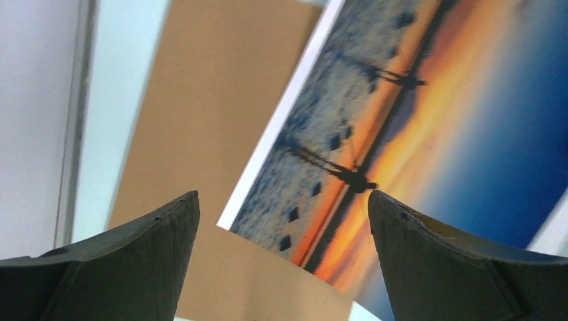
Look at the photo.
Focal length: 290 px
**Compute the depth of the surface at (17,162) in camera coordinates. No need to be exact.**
29 centimeters.

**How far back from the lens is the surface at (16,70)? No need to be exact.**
28 centimeters.

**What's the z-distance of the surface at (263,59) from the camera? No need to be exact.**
35 centimeters.

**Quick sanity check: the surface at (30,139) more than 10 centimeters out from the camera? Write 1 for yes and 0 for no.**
1

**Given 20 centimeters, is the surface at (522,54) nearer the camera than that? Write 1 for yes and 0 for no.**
0

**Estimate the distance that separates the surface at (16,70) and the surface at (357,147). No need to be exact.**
36 centimeters.

